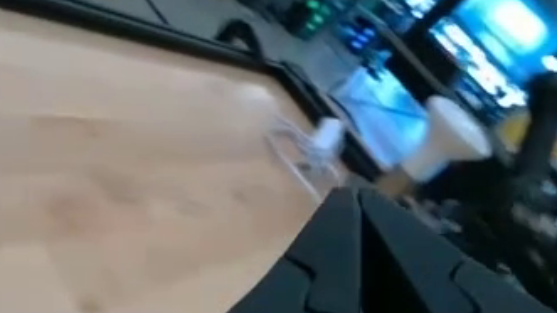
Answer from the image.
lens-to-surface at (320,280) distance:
7.0 cm
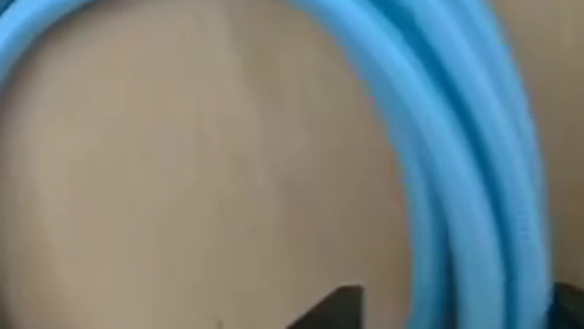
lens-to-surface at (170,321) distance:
12.8 cm
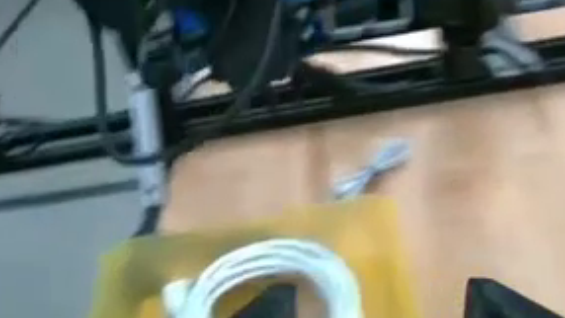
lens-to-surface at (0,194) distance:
238.0 cm
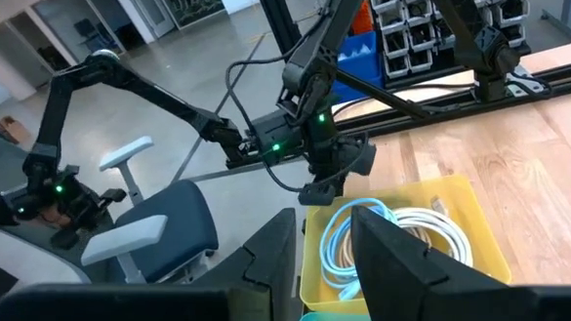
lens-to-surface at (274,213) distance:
191.4 cm
